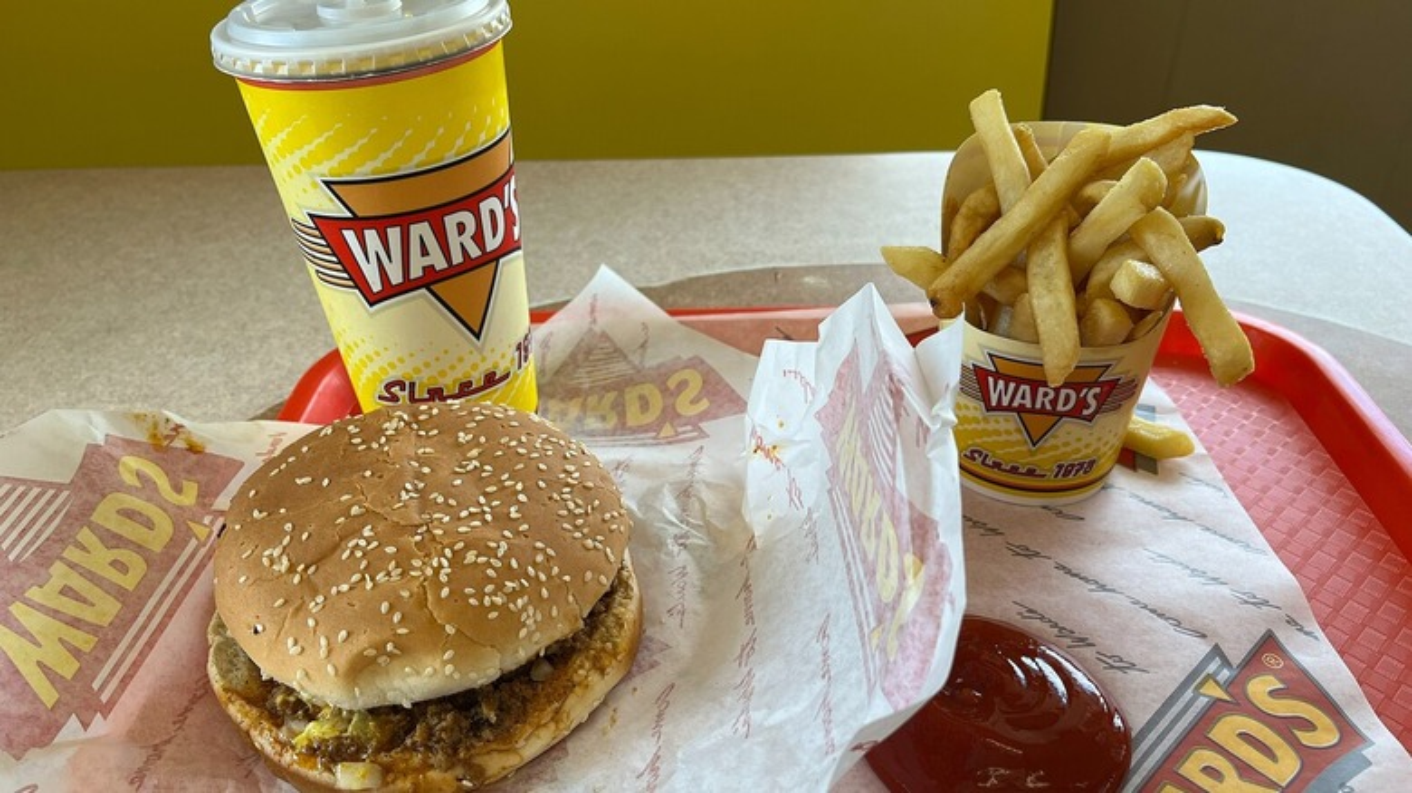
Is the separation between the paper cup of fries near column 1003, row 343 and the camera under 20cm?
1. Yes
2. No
2. No
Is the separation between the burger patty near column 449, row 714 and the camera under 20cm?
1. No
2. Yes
1. No
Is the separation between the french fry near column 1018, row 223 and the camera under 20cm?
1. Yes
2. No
2. No
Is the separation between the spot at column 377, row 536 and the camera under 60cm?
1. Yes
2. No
1. Yes
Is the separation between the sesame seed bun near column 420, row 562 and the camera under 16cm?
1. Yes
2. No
2. No
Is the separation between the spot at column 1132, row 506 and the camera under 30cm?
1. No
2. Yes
1. No
